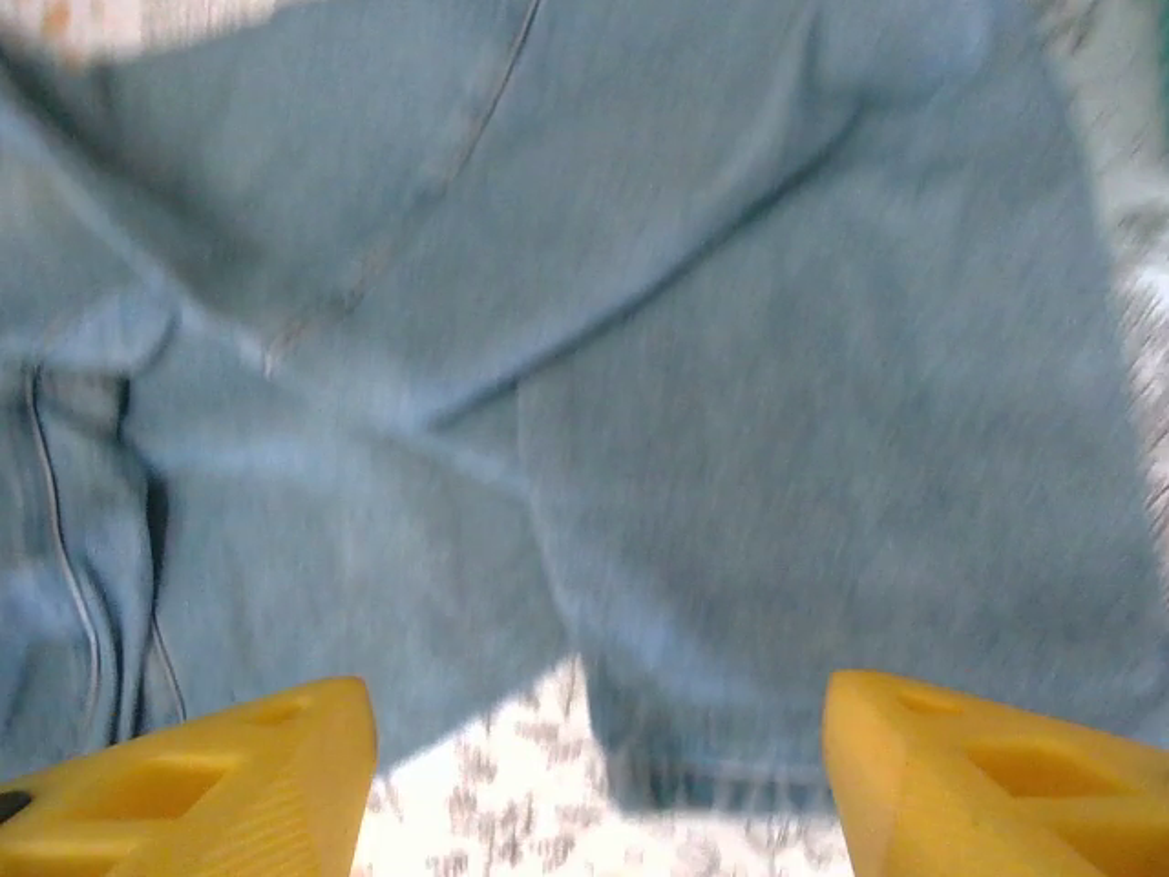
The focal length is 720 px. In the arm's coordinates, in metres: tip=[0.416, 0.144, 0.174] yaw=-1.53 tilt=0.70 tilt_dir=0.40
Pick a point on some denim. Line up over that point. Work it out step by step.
Denim: pixel (461, 342)
Going straight down, the gripper lands at: (726, 633)
Error right in the image ≈ -0.099 m
Error up in the image ≈ 0.112 m
Image right, in the arm's axes = (cos(yaw), sin(yaw)) = (cos(-1.53), sin(-1.53)) = (0.041, -0.999)
Image up, in the arm's axes = (-sin(yaw), cos(yaw)) = (0.999, 0.041)
Move = error right × image right + error up × image up = -0.099 × (0.041, -0.999) + 0.112 × (0.999, 0.041) = (0.108, 0.103) m
Goal = tip + move = (0.416, 0.144) + (0.108, 0.103) = (0.524, 0.247) m
Distance to move = √(0.108² + 0.103²) = 0.149 m
Lined up already (within 0.02 m)? 0.149 ≥ 0.02, so no
